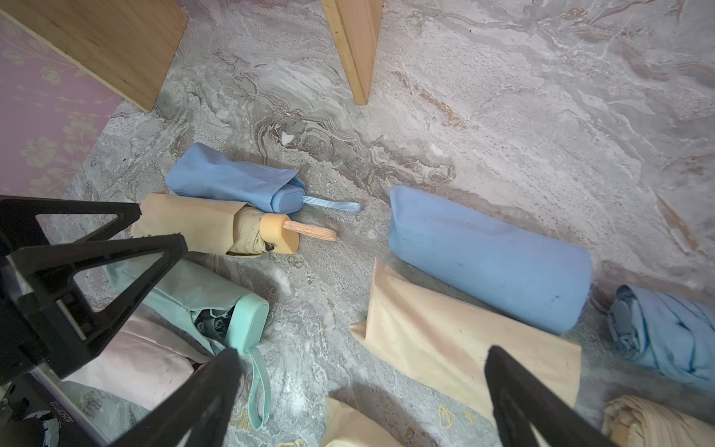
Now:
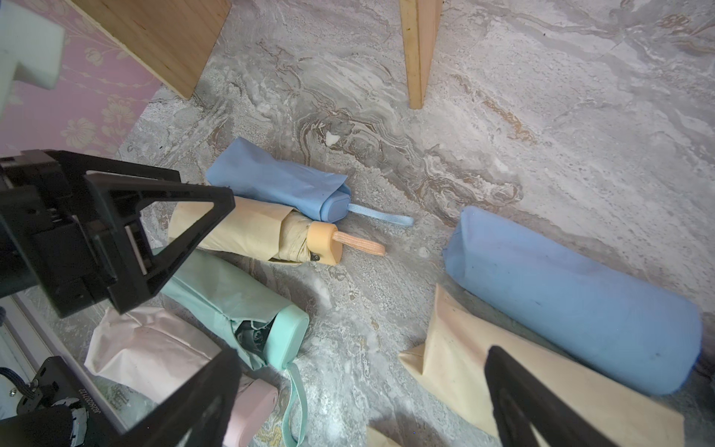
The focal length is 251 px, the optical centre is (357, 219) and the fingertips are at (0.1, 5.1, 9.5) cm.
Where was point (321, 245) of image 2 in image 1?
[273, 235]
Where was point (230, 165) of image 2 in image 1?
[187, 169]
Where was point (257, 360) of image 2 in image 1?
[218, 345]
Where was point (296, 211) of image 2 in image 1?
[250, 206]
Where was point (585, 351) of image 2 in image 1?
[502, 302]
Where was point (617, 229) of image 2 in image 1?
[534, 196]
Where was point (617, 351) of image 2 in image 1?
[526, 298]
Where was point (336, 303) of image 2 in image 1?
[295, 289]
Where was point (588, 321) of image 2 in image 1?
[501, 275]
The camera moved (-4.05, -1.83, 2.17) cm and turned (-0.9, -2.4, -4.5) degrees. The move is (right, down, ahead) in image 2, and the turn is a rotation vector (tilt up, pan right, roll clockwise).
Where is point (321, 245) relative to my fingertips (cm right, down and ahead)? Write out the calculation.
Match in image 1: (273, 235)
Lens distortion: small
Without the rotation = (273, 235) rotated by (0.9, 2.4, 4.5) degrees = (284, 225)
Shift in x = 284 - 321 = -37 px
Pixels from centre = 284 - 357 = -73 px
Depth = (focal length · move right - pixels from centre · move ahead) / shift = (251 · (-4.05) - (-73) · 2.17) / (-37) = (-1016.55 - (-158.41)) / (-37) = -858.14 / (-37) = 23.2 cm
Right of the camera = (x - centre x) · depth / focal length = (321 - 357) · 23.2 / 251 = -3.3 cm
Down from the camera = (y - centre y) · depth / focal length = (245 - 219) · 23.2 / 251 = 2.4 cm
From the fingertips = (right, down, depth) - fingertips = (-3.3, 2.4, 23.2) - (0.1, 5.1, 9.5) = (-3.4, -2.7, 13.7) cm
Between the fingers? no
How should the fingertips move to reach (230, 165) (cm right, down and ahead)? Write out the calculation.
Match in image 1: (187, 169)
Lens distortion: small
Without the rotation = (187, 169) rotated by (0.9, 2.4, 4.5) degrees = (206, 154)
Shift in x = 206 - 230 = -24 px
Pixels from centre = 206 - 357 = -151 px
Depth = (focal length · move right - pixels from centre · move ahead) / shift = (251 · (-4.05) - (-151) · 2.17) / (-24) = (-1016.55 - (-327.67)) / (-24) = -688.88 / (-24) = 28.7 cm
Right of the camera ≈ -14.5 cm
Down from the camera ≈ -5.8 cm
From the fingertips = (right, down, depth) - fingertips = (-14.5, -5.8, 28.7) - (0.1, 5.1, 9.5) = (-14.6, -10.9, 19.2) cm
Between the fingers? no
